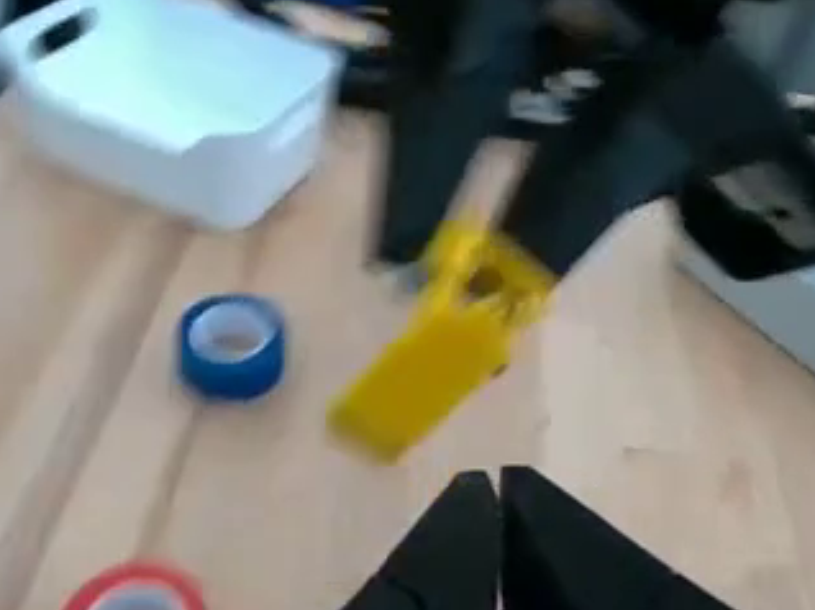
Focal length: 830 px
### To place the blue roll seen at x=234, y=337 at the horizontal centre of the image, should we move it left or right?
Right.

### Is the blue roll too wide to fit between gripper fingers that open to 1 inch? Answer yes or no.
Yes.

